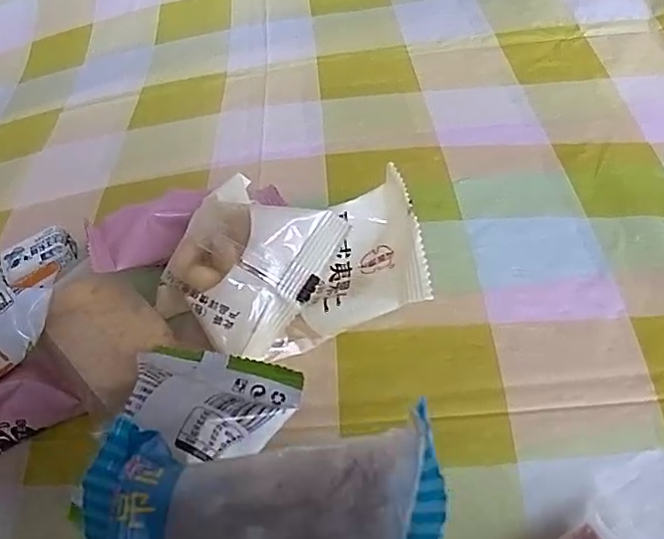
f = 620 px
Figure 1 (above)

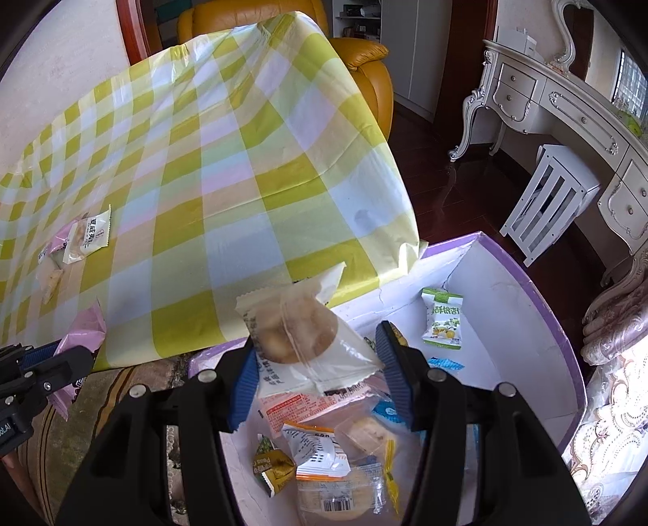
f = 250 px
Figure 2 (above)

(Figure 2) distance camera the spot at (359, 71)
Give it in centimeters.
78.6
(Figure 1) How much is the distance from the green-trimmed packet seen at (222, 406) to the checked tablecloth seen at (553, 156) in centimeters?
20.7
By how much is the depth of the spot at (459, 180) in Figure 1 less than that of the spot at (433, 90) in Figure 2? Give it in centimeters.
104.4
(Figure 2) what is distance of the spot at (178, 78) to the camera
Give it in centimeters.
37.3
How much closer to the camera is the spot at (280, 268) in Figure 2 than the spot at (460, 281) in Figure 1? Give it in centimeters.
6.0
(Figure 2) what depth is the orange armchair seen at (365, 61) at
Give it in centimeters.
76.5
